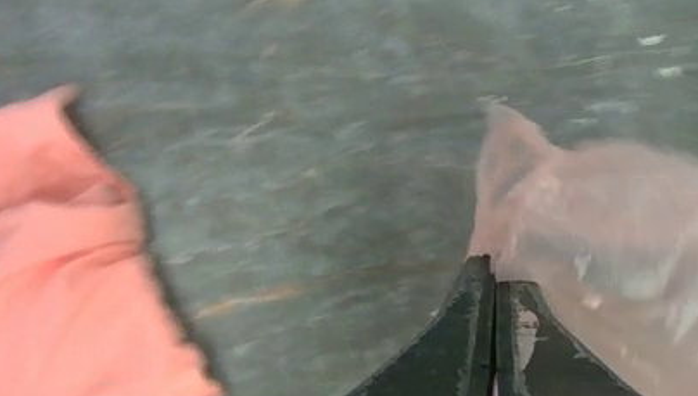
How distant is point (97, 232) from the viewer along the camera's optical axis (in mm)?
371

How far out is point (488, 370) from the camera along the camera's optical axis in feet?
0.311

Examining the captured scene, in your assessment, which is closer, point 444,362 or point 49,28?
point 444,362

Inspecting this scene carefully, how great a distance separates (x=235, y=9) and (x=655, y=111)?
26.5 cm

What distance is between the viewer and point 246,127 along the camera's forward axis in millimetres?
425

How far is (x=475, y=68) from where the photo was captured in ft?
1.462

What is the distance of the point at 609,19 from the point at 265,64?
21.8 cm

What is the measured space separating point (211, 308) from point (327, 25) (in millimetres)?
169

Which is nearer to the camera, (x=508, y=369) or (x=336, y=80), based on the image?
(x=508, y=369)

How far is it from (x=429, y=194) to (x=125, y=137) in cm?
16.4

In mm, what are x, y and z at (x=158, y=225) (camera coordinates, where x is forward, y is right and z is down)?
(415, -95, 14)

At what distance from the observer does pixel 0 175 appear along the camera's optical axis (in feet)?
1.303

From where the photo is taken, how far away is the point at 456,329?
0.103 metres

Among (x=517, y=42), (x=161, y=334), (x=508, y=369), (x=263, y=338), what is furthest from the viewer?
(x=517, y=42)

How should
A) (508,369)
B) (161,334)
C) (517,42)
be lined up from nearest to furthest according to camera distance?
(508,369) → (161,334) → (517,42)

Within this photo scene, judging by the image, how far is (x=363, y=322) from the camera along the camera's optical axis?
1.386 ft

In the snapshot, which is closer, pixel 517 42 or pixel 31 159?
pixel 31 159

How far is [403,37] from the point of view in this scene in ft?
1.449

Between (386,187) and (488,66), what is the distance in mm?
98

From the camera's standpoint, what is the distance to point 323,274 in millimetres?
423

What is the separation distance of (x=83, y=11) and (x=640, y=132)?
0.328 meters

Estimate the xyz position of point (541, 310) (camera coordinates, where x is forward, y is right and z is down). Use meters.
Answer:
(0.109, 0.029, 0.017)

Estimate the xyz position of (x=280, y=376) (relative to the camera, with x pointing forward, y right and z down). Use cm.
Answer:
(41.4, -3.4, 9.4)
